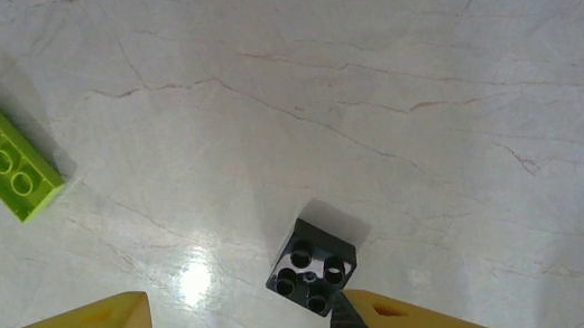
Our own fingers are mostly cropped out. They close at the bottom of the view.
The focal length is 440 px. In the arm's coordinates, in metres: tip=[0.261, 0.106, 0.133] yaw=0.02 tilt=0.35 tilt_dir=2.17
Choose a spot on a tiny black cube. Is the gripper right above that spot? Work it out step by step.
Tiny black cube: pixel (315, 265)
Where the gripper would land: (290, 179)
Error right in the picture ~ 0.013 m
Error up in the picture ~ -0.035 m
Picture right, in the arm's axes = (cos(yaw), sin(yaw)) = (cos(0.02), sin(0.02)) = (1.000, 0.020)
Picture up, in the arm's axes = (-sin(yaw), cos(yaw)) = (-0.020, 1.000)
Move = error right * picture right + error up * picture up = 0.013 * (1.000, 0.020) + (-0.035) * (-0.020, 1.000) = (0.014, -0.035) m
Target = tip + move = (0.261, 0.106) + (0.014, -0.035) = (0.275, 0.071) m
Distance to move = sqrt(0.014**2 + (-0.035)**2) = 0.038 m
Lined up (within 0.02 m)? 0.038 >= 0.02, so no
